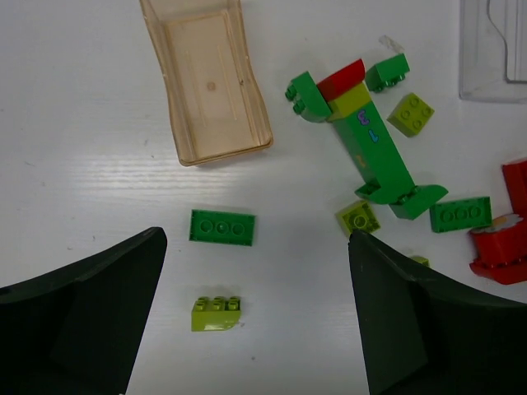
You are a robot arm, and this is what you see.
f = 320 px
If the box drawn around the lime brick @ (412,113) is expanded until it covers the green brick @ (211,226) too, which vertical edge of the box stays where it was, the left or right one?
right
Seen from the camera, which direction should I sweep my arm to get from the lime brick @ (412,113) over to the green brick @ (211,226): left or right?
left
